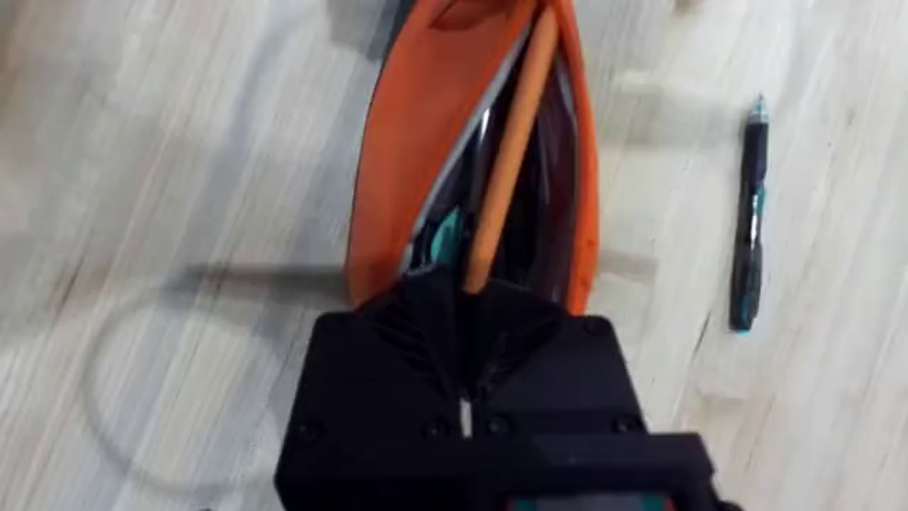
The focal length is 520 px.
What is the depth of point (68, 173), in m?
0.242
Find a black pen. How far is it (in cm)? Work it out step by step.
Pixel: (748, 246)
Endpoints: (743, 331), (758, 99)
Size in the image = sqrt((758 - 743)^2 + (331 - 99)^2) = 232 px
Actual size: about 14.5 cm
Distance from the camera = focal length * actual size / size in the image = 520 * 14.5 / 232 = 32.5 cm
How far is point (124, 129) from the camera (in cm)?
24.7
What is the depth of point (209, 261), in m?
0.257
